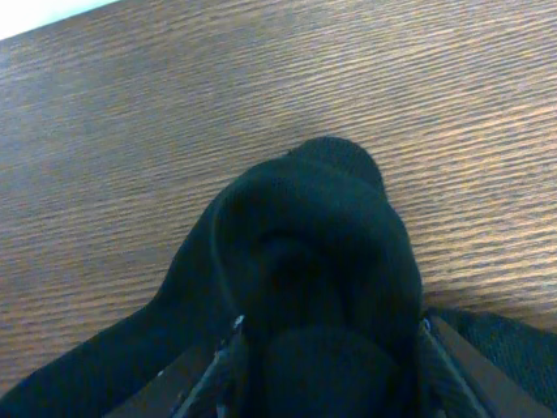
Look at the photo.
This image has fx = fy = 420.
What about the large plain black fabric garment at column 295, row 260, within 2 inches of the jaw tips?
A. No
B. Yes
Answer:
B
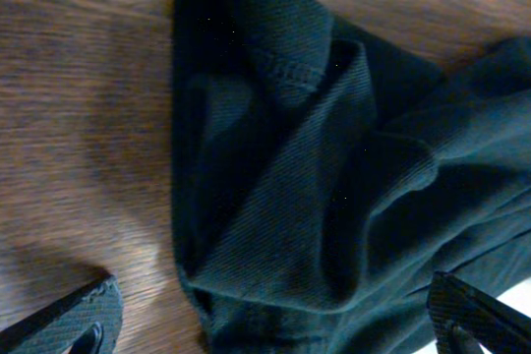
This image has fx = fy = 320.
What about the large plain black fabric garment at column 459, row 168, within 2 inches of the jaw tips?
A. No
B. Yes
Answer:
A
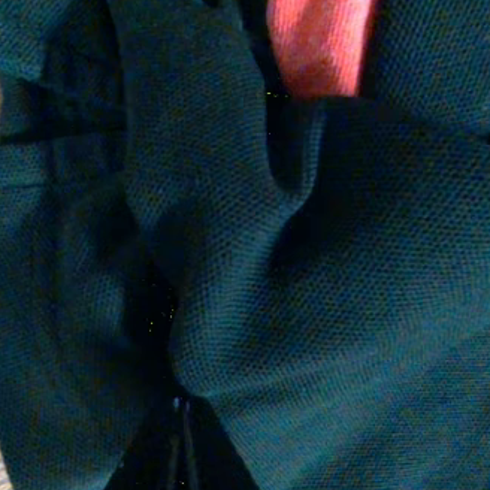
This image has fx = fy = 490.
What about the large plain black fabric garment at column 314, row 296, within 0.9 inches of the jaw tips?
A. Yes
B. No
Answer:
B
